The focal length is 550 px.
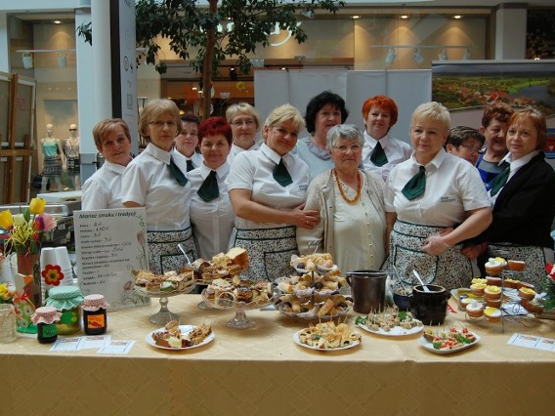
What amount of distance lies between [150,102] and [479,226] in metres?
1.74

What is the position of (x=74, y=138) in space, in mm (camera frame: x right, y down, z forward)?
(-3718, -1281, 9982)

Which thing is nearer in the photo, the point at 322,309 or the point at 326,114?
the point at 322,309

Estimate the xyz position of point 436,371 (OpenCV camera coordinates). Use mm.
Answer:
(506, 522, 1756)

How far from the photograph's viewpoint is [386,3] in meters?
9.76

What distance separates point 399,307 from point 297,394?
640mm

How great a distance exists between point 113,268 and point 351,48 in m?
8.76

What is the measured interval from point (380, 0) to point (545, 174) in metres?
7.81

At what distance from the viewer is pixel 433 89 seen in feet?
21.9

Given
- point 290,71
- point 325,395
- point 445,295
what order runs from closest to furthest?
point 325,395 → point 445,295 → point 290,71

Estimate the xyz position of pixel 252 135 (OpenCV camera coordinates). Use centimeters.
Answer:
(-16, -48, 361)

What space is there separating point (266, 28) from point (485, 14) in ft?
19.0

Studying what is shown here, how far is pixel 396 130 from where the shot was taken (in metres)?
6.86

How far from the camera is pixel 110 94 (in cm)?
457

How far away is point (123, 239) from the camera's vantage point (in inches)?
88.2

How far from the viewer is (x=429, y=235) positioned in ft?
8.39

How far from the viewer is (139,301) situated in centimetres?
232

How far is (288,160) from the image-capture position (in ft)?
9.42

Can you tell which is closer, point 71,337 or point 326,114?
point 71,337

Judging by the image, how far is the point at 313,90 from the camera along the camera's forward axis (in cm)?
659

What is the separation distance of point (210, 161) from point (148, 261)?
3.02ft

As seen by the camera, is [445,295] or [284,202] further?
[284,202]

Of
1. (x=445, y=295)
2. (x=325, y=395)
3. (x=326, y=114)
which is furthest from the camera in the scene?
(x=326, y=114)
